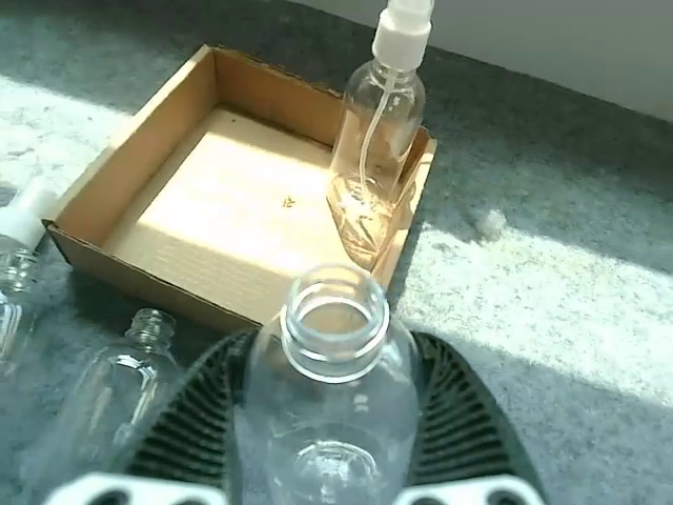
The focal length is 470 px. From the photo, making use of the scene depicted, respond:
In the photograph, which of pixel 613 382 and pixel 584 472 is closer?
pixel 584 472

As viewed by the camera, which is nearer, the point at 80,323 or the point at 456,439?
the point at 456,439

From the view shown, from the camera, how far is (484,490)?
0.074 meters

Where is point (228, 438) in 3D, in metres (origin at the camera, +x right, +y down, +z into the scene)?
(-0.023, 0.035, 0.091)

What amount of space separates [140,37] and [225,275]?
0.204 meters

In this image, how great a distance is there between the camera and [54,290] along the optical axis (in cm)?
23.7

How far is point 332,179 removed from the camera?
296 millimetres

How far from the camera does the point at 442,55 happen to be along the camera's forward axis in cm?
40.1

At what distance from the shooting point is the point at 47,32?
1.072ft

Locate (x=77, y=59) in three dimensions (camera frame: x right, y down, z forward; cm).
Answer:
(-18.2, -13.0, 31.9)

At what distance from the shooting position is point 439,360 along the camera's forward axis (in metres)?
0.110

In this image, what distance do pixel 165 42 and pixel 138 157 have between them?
0.135 m

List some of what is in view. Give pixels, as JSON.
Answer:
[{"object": "uncapped bottle", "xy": [333, 327]}]

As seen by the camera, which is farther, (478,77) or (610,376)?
(478,77)

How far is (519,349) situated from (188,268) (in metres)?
0.190

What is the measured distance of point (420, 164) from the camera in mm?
276

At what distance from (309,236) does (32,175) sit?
159 millimetres

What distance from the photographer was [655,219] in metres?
0.349
